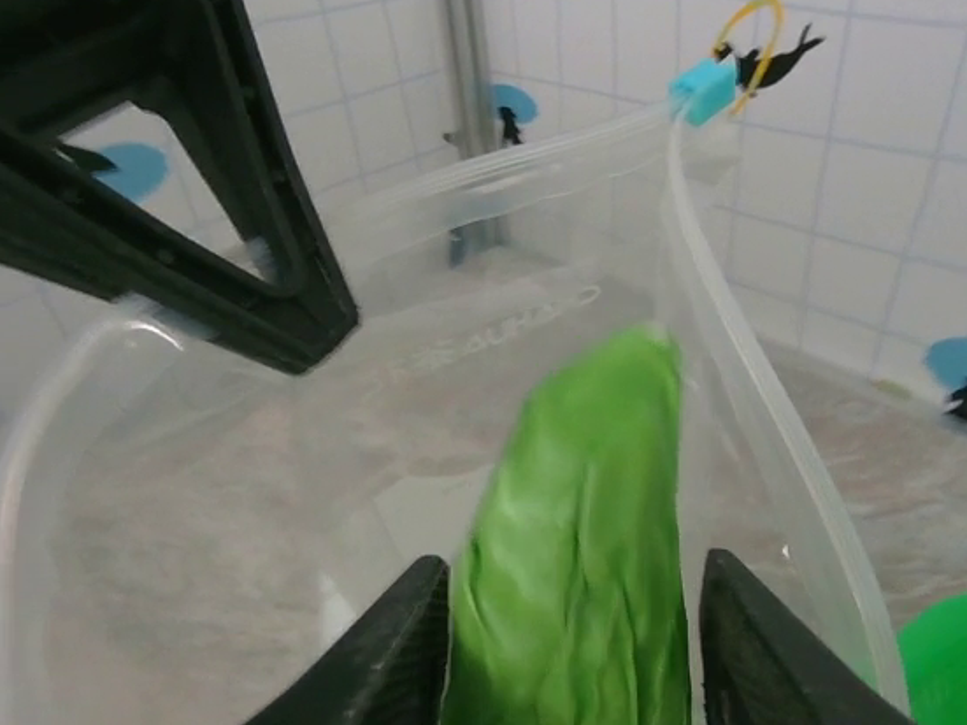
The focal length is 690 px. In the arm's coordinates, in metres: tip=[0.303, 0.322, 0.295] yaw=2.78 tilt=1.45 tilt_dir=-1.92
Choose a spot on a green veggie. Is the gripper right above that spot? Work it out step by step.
Green veggie: pixel (580, 515)
Spot straight below the gripper: (574, 590)
Gap right in the picture ~ 0.002 m
Gap up in the picture ~ 0.001 m
Picture right, in the arm's axes = (cos(yaw), sin(yaw)) = (cos(2.78), sin(2.78)) = (-0.935, 0.354)
Picture up, in the arm's axes = (-sin(yaw), cos(yaw)) = (-0.354, -0.935)
Move = gap right * picture right + gap up * picture up = 0.002 * (-0.935, 0.354) + 0.001 * (-0.354, -0.935) = (-0.002, 0.000) m
Goal = tip + move = (0.303, 0.322) + (-0.002, 0.000) = (0.301, 0.322) m
Distance to move = sqrt((-0.002)**2 + 0.000**2) = 0.002 m
Lined up (within 0.02 m)? 0.002 < 0.02, so yes
